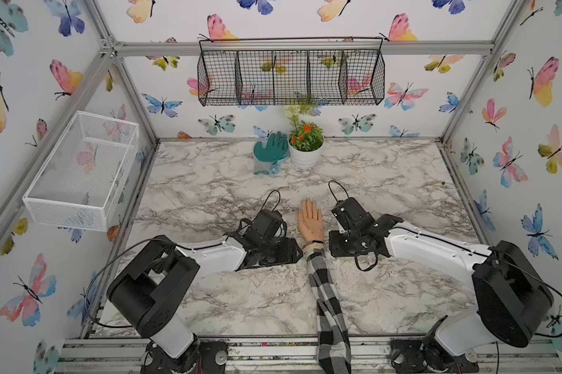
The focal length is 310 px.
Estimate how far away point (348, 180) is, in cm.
111.0
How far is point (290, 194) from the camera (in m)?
1.069
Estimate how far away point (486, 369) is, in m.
0.739
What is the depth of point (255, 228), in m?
0.733
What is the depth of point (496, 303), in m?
0.441
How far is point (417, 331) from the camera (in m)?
0.792
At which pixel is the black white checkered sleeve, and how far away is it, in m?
(333, 350), 0.710 m
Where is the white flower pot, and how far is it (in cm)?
(303, 160), 109.8 cm
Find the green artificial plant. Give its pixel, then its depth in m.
(306, 136), 1.001 m
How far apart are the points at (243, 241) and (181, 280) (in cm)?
23.8
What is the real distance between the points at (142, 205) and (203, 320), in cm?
45.0
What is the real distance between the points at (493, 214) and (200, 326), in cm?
96.9
